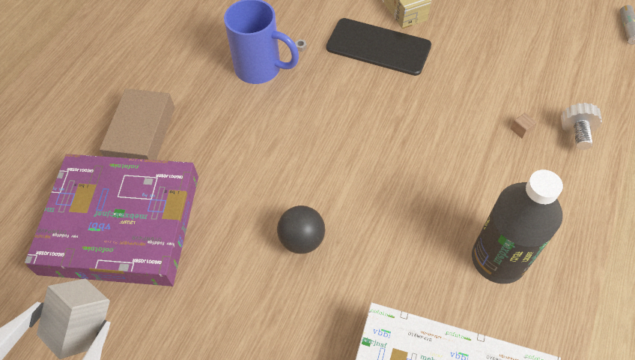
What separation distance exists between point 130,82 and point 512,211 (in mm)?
564

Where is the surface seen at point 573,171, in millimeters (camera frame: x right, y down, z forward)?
(331, -11, 744)

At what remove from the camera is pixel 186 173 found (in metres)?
0.709

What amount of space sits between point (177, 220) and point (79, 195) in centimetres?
12.8

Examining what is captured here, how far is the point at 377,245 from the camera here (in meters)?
0.694

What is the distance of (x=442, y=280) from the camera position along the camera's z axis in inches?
26.37

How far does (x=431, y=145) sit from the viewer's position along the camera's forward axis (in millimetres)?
769

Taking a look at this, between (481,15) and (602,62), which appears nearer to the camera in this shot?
(602,62)

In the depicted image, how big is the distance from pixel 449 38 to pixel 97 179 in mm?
542

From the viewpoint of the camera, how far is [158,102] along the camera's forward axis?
0.773 metres

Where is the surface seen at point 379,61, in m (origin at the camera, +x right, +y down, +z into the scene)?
(0.090, -0.172, 0.837)

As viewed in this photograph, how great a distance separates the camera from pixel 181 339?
0.639m

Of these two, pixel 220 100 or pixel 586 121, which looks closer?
pixel 586 121

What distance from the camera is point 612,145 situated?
2.506ft

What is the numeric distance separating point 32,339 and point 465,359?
471 mm

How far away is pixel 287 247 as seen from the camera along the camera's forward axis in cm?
66.0

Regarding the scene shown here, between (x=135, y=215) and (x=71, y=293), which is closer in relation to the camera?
(x=71, y=293)
